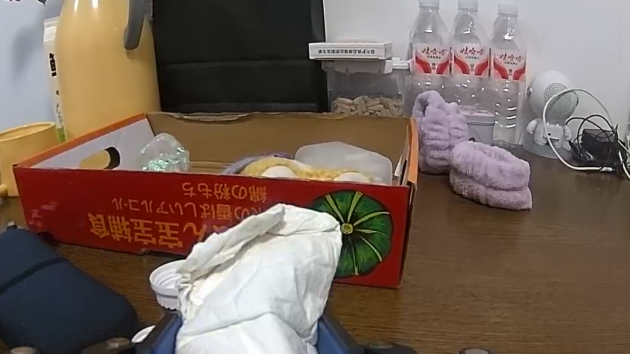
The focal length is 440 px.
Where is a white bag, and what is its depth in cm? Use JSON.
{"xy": [254, 286], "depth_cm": 12.0}
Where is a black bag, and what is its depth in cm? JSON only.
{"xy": [238, 1], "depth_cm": 56.5}
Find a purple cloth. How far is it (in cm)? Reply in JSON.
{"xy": [442, 127], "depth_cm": 44.6}
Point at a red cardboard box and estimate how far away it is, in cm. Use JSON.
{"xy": [81, 193], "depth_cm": 32.1}
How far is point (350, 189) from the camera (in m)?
0.25
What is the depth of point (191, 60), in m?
0.62
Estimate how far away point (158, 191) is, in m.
0.29
